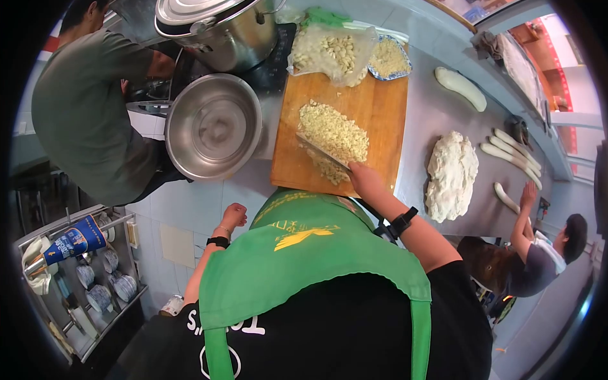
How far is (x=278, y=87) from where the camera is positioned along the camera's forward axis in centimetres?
60.1

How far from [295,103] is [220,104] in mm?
258

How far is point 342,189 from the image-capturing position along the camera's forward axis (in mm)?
661

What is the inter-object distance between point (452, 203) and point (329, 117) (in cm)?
56.9

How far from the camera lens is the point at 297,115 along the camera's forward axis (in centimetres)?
60.5

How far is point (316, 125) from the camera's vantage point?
60.3cm

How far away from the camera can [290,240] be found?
230 mm

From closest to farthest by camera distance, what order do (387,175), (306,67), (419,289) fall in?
(419,289)
(306,67)
(387,175)

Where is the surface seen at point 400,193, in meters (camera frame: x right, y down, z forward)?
(0.374, 0.012, 0.704)

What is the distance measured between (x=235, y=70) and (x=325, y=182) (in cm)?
47.3

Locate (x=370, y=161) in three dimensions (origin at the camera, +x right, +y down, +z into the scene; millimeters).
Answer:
(223, -95, 638)

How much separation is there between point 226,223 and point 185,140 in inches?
12.54

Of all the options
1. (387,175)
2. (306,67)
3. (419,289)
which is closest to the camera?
(419,289)

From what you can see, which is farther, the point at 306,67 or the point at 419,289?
the point at 306,67

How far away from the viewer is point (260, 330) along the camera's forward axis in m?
0.136

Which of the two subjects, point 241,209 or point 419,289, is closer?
point 419,289

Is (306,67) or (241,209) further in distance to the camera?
(241,209)

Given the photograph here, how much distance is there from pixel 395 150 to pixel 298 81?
408mm

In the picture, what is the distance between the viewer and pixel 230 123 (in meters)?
0.606

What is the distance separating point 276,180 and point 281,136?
0.463 ft

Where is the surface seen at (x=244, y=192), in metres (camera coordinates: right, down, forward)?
(-0.424, 0.019, 1.364)

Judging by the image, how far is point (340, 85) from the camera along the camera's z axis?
21.17 inches

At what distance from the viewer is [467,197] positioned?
0.600 meters
